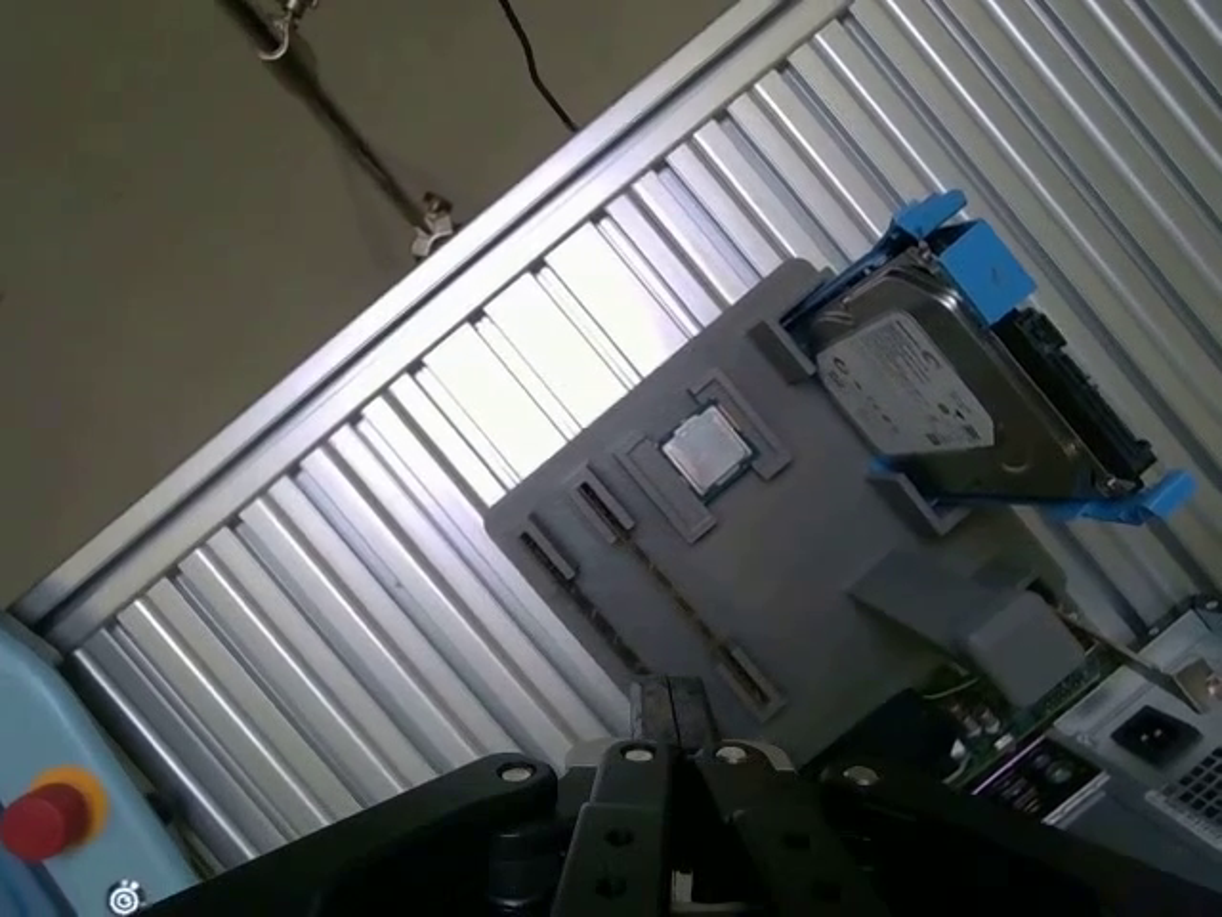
Q1. Before I do anything, I need to know how wide the processor chip is. Tell me briefly.
A1. That'd be about 3 cm.

Q2. Distance from the red button seen at (44, 822) to the processor chip seen at (707, 447)? Tell me briefly.
A2. Just about 33 cm.

Q3. Depth to the red button, please. Tell me briefly.
A3. Somewhere near 32 cm.

Q4. Where along the depth axis is the processor chip, counting from the camera? Tell me briefly.
A4. 36 cm from the camera.

